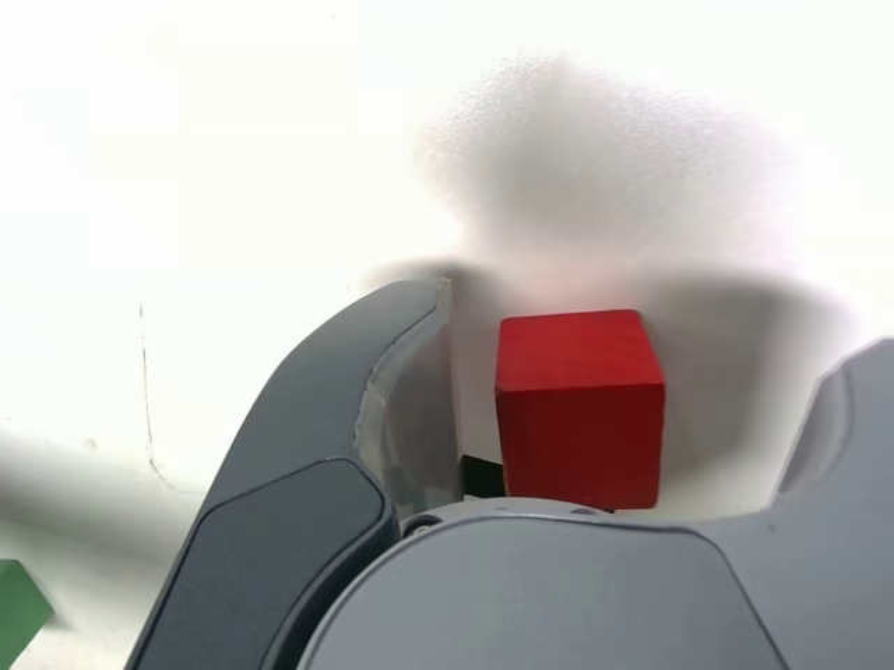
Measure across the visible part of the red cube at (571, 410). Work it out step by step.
Physical size ≈ 3.8 cm
Opposite edges: (496, 410), (664, 410)
Apparent size = 664 − 496 = 168 px
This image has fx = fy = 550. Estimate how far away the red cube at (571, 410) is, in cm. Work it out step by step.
Distance from the camera = focal length × physical size ÷ apparent size = 550 × 3.8 ÷ 168 = 12.4 cm
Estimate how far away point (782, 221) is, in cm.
14.2
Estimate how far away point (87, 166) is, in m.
0.158
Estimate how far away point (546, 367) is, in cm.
13.2
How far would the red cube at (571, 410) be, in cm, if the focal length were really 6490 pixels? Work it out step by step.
Distance from the camera = focal length × physical size ÷ apparent size = 6490 × 3.8 ÷ 168 = 146.8 cm
